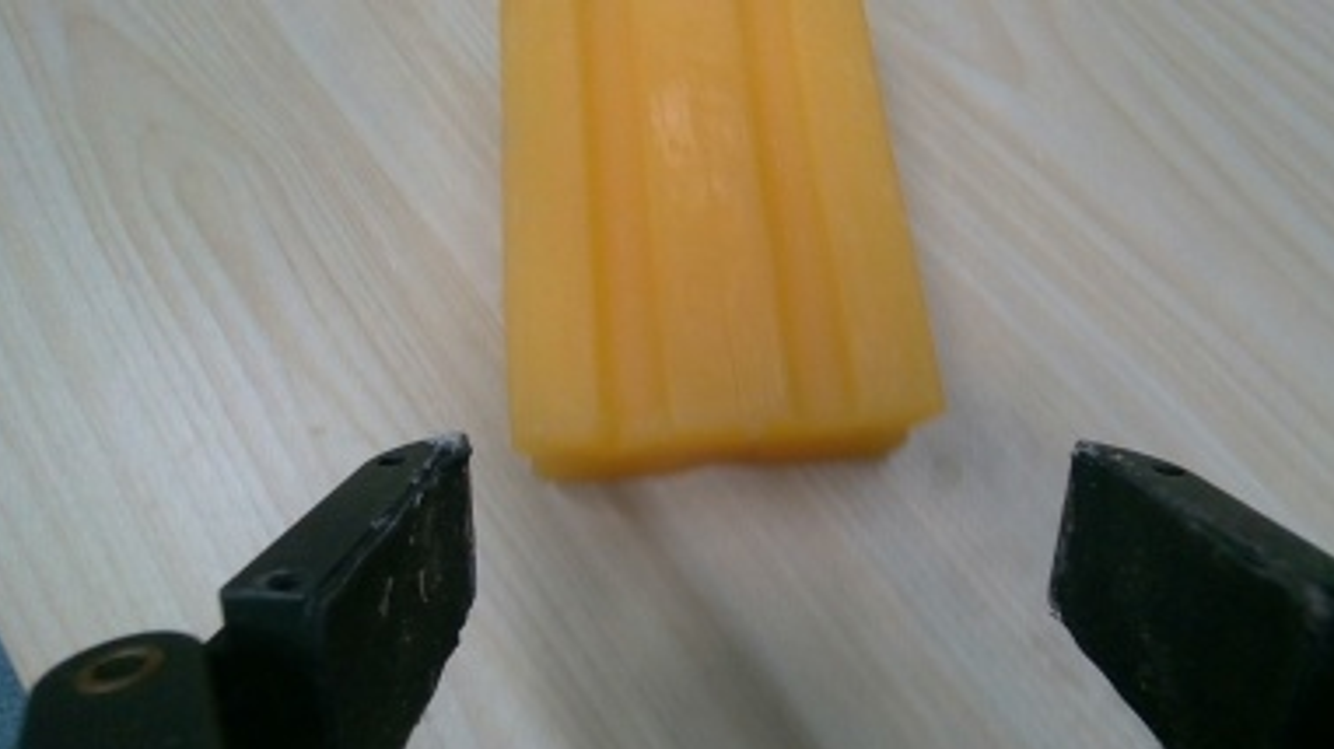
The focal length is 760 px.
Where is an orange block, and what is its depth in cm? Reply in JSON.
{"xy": [719, 309], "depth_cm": 13.0}
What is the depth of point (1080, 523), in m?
0.088
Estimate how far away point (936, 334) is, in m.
0.163
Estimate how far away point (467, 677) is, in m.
0.139
